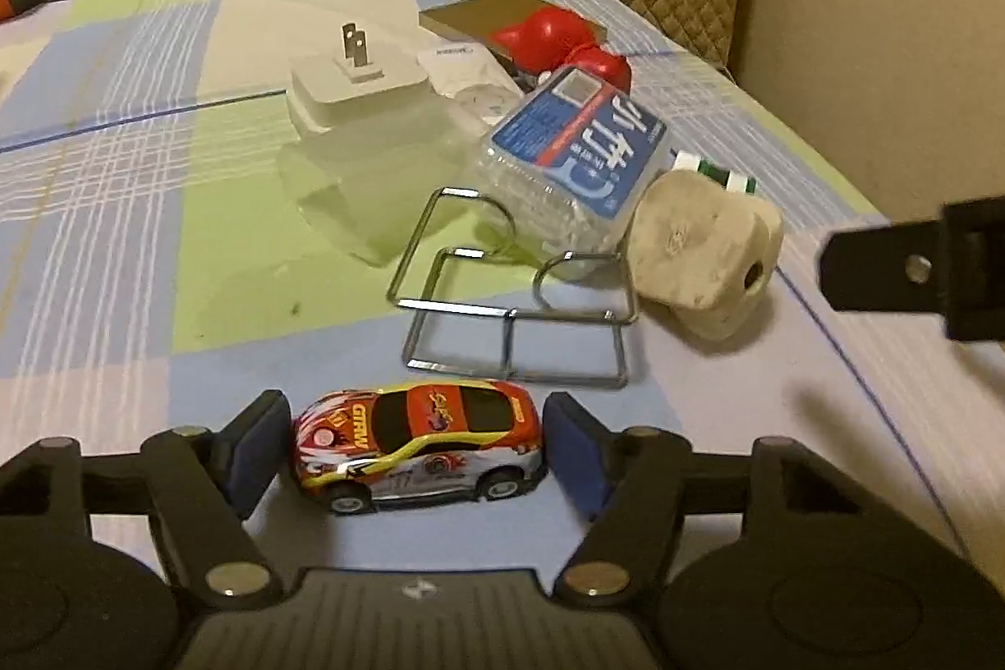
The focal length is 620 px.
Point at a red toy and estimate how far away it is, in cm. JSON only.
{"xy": [553, 39], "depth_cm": 28.6}
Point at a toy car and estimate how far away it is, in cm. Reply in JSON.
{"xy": [425, 443], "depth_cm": 13.3}
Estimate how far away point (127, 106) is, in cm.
31.3
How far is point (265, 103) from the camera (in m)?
0.307
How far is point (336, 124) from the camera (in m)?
0.263
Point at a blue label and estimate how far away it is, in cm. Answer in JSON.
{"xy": [580, 132], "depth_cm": 21.1}
